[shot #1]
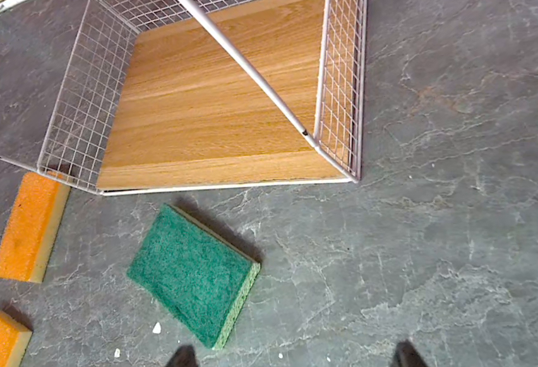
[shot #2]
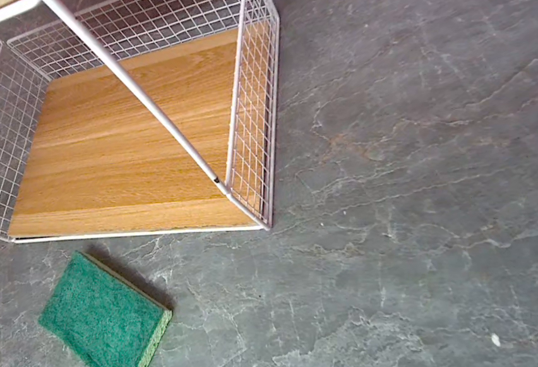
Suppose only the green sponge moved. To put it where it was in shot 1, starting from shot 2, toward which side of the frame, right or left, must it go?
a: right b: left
a
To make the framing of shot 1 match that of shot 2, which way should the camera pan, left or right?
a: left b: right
b
